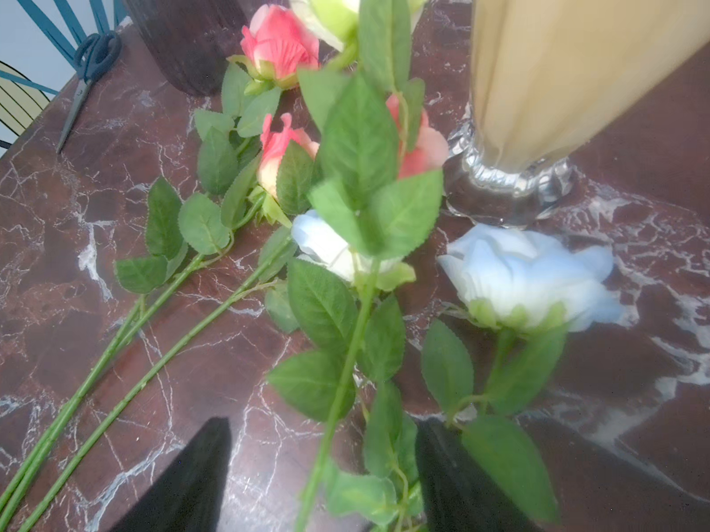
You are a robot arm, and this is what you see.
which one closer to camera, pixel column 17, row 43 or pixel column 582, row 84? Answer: pixel column 582, row 84
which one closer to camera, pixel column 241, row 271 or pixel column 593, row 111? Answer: pixel column 593, row 111
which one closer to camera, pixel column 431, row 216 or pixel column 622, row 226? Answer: pixel column 431, row 216
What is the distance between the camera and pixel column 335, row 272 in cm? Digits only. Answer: 18.7
